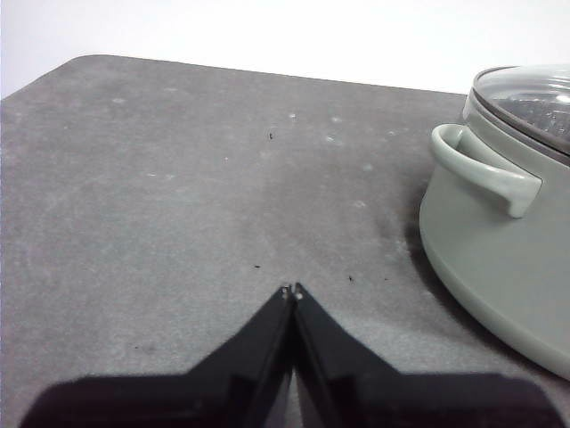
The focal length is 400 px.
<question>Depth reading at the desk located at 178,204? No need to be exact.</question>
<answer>37 cm</answer>
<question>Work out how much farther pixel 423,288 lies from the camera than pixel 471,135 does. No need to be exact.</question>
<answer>6 cm</answer>
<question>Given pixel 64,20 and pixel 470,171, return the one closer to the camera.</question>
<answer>pixel 470,171</answer>
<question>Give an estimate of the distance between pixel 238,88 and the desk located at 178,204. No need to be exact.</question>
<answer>34 cm</answer>
